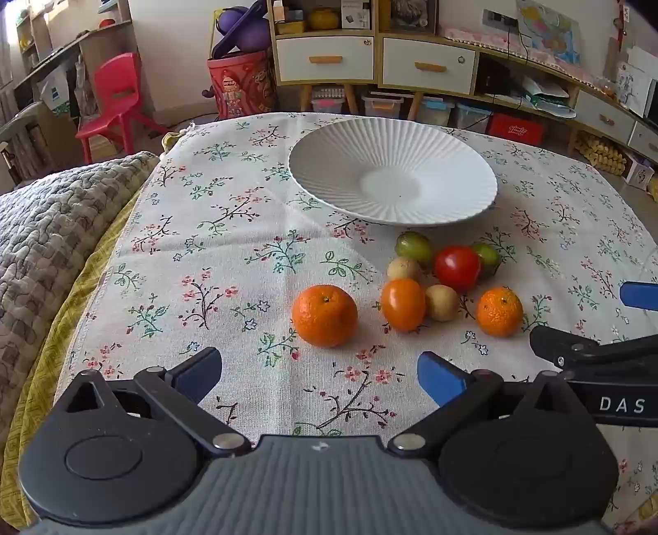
The vector from the surface at (x=406, y=373) to the orange tomato at (x=402, y=303) has a length of 4.6 centimeters.
Of the two, the red tomato at (x=457, y=268) and the red chair at (x=115, y=103), the farther is the red chair.
Comparing how far the surface at (x=427, y=330) and the surface at (x=237, y=66) are from the camera, the farther is the surface at (x=237, y=66).
The red bin at (x=243, y=82) has a depth from the camera of 100.6 centimeters.
Along the camera's viewing axis, the surface at (x=364, y=64) is 92.6 centimeters out.
Looking at the surface at (x=369, y=138) and the orange tomato at (x=402, y=303), the camera sits closer to the orange tomato at (x=402, y=303).
Relative to the camera, the white ribbed plate at (x=329, y=173) sits at a depth of 29.9 centimeters.
Seen from the camera, the surface at (x=406, y=373) lies at a depth of 18.7 centimeters.
